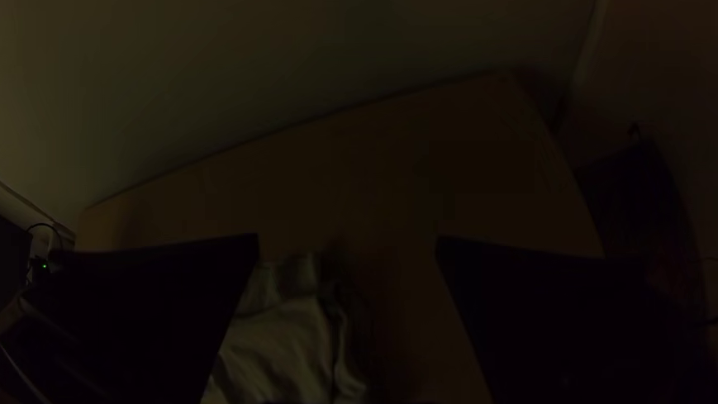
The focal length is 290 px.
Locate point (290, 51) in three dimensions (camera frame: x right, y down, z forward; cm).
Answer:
(-9.6, -21.1, 35.2)

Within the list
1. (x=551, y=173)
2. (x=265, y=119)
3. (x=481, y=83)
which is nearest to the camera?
(x=551, y=173)

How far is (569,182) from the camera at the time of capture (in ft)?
1.013

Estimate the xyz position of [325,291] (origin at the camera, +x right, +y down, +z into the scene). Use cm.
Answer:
(-3.7, 10.2, 31.1)

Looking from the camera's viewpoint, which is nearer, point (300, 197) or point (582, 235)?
point (582, 235)

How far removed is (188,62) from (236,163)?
0.199 meters

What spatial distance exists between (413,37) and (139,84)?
0.444 meters

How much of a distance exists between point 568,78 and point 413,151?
0.484 meters

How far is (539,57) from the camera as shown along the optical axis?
426 millimetres

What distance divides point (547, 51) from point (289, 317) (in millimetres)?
631

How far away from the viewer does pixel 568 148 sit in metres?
0.779

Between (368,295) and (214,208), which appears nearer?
(368,295)

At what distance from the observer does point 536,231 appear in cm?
30.2

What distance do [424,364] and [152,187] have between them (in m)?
0.619

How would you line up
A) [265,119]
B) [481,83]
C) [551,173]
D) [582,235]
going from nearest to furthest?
[582,235] < [551,173] < [481,83] < [265,119]

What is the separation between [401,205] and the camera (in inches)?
14.28

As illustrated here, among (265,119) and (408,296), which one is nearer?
(408,296)

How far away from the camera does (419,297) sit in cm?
31.2

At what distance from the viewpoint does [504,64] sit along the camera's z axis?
434mm

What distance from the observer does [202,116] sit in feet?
1.393

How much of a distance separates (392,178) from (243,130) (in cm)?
29.2

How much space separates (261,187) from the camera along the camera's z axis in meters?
0.428

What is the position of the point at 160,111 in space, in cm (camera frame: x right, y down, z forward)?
(-34.6, -14.9, 38.8)
